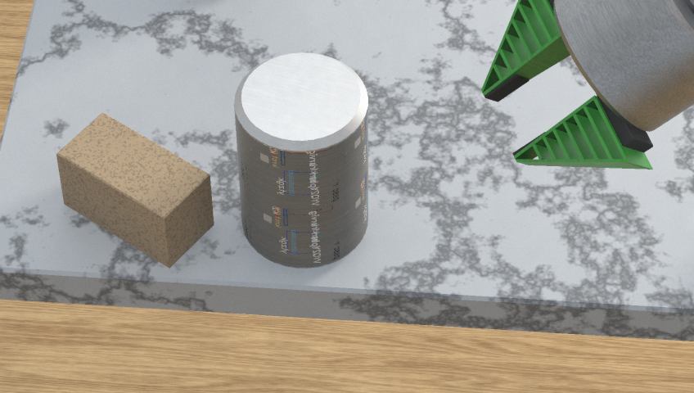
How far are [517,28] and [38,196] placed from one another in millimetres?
429

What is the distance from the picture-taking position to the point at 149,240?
52.29 inches

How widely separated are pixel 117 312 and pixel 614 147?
1499 mm

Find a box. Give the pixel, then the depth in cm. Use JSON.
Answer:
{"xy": [136, 189], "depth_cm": 131.3}

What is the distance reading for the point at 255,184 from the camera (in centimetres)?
129.0

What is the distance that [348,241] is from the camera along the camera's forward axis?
1.327m

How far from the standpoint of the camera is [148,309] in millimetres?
2464

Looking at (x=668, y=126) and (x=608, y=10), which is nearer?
(x=608, y=10)

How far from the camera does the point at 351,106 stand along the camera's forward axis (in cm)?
126.8

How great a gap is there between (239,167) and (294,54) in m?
0.071

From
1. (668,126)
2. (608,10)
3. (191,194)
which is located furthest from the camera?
(668,126)

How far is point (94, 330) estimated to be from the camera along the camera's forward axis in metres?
2.447

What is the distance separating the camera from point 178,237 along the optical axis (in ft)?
4.348

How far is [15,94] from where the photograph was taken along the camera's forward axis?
1.425 metres

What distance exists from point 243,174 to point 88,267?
112 mm

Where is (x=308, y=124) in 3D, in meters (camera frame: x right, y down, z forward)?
(-0.021, -0.040, 1.259)

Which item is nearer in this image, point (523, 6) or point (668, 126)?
point (523, 6)

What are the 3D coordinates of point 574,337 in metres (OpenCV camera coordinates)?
(0.240, 0.149, 2.436)
